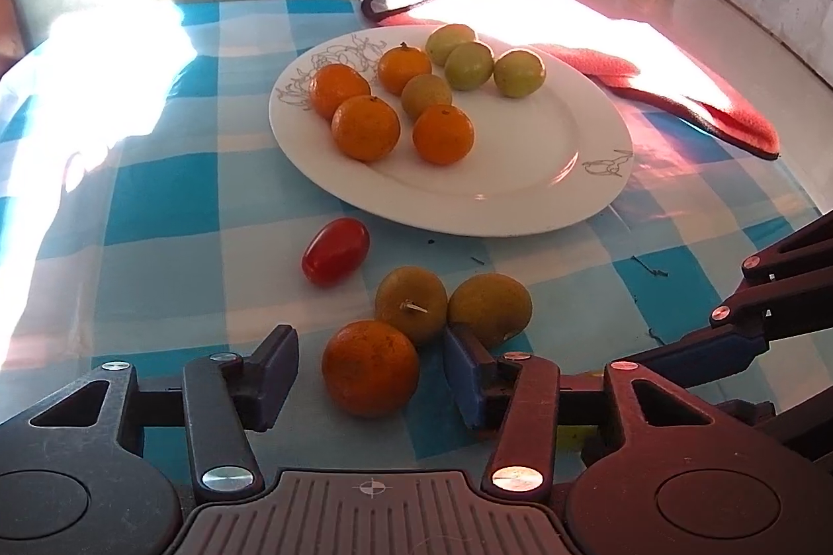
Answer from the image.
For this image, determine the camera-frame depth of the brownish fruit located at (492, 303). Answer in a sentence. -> It's about 167 mm away.
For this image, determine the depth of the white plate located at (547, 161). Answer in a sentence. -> It's about 248 mm away.
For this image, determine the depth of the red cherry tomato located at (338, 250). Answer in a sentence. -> It's about 190 mm away.
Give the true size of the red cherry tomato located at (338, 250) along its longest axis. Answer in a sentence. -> My estimate is 31 mm.
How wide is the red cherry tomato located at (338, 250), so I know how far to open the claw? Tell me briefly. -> About 20 mm.
